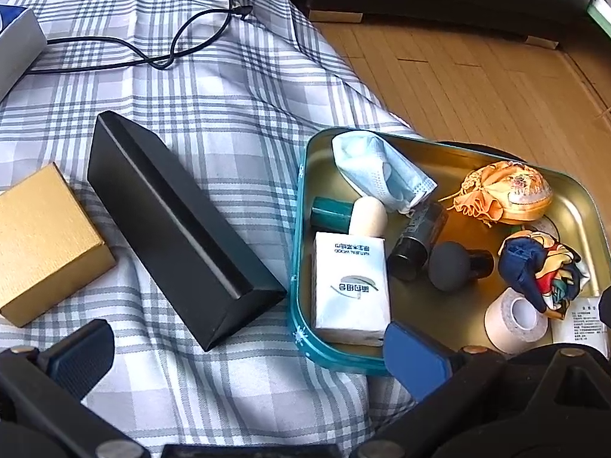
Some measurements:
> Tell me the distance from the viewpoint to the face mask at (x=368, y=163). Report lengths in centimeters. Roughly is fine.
31
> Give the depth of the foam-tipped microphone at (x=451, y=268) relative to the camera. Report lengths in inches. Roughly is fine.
12
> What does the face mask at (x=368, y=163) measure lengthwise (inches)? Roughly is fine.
3
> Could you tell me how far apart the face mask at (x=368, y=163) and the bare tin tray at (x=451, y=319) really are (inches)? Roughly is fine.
5
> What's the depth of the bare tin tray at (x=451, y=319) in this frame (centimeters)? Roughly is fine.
31
